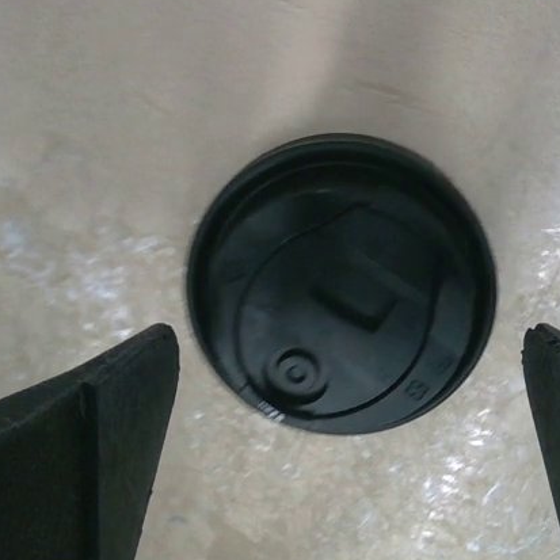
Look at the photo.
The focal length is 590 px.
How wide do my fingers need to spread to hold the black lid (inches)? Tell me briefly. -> About 3.5 in, judging by the image.
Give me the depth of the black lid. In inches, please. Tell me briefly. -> That's 6.5 in.
